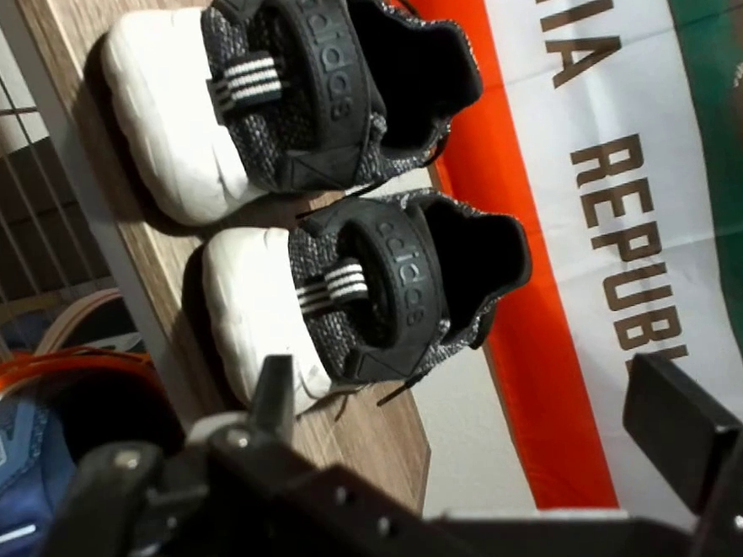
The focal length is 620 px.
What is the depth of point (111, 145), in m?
0.229
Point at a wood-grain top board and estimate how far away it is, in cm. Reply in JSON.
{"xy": [369, 436], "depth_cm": 42.3}
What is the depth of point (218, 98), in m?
0.211
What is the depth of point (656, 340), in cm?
80.2
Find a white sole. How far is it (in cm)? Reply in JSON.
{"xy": [189, 165], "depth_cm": 21.3}
